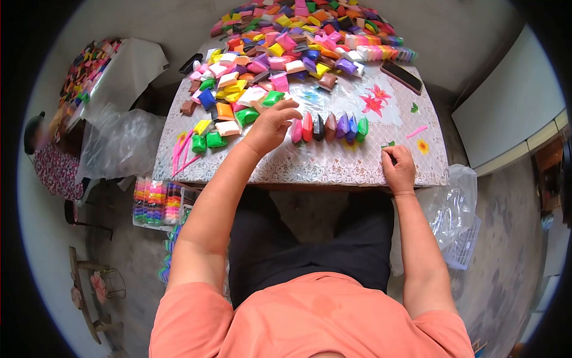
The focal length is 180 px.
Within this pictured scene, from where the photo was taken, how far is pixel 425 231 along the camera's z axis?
11.93 inches

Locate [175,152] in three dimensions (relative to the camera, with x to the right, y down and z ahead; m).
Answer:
(-0.363, -0.089, 0.461)

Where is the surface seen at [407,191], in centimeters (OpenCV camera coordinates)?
(26.3, 2.3, 37.9)

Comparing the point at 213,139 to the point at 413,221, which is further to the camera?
the point at 213,139

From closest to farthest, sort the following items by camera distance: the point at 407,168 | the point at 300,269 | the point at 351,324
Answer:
the point at 351,324
the point at 407,168
the point at 300,269

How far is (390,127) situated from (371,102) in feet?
0.308

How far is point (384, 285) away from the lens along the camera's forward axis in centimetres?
40.4

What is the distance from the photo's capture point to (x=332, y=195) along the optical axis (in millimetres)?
1013

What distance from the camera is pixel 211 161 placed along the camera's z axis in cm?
44.7

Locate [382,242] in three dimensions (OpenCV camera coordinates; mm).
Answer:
(239, 168, 452)

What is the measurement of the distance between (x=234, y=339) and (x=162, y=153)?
21.67 inches

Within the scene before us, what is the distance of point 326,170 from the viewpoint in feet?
1.420

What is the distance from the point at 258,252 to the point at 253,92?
432 millimetres

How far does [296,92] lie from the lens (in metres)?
0.493

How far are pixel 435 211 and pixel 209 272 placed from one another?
82.0 centimetres

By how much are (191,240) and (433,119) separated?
745mm

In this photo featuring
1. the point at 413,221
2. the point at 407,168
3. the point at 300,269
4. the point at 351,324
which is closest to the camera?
the point at 351,324

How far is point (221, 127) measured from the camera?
429mm

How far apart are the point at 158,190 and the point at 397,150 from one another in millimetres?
1202

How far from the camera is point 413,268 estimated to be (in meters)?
0.270

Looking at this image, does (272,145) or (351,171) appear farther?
(351,171)

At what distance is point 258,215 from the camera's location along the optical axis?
581 mm
